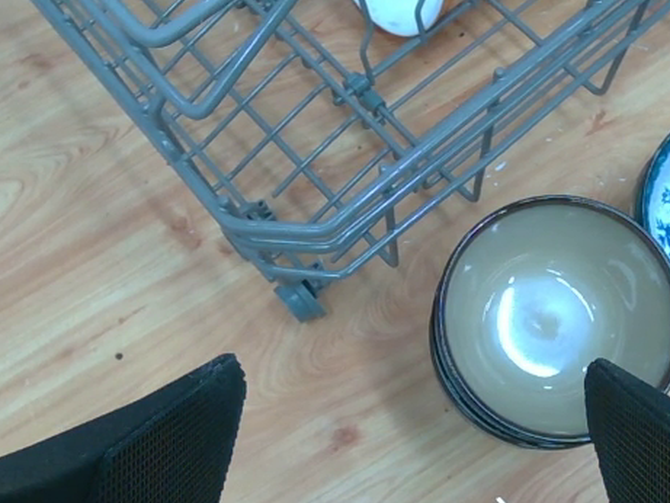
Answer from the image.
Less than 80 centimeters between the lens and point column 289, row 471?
Yes.
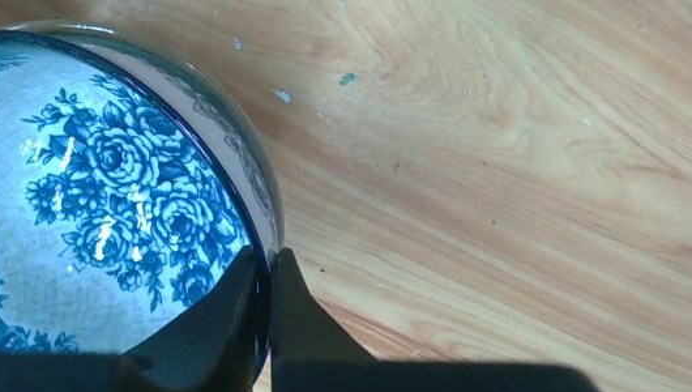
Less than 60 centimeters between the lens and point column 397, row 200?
Yes.
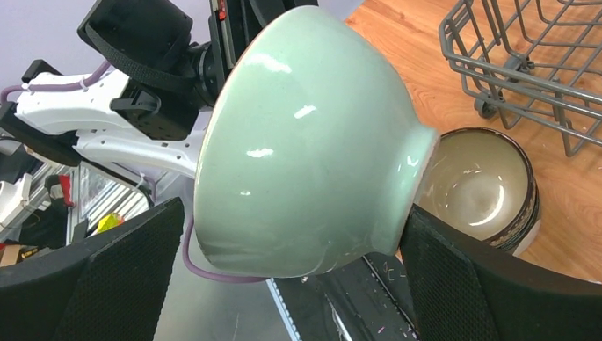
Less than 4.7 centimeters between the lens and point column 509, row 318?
No.
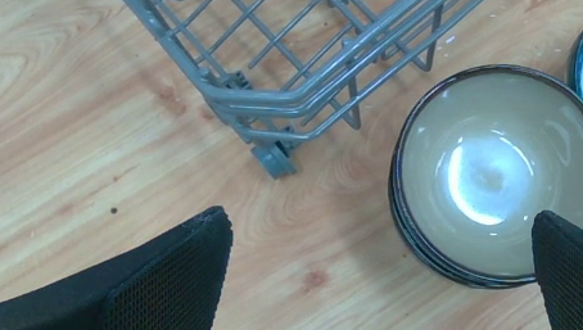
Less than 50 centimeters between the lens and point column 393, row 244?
Yes.
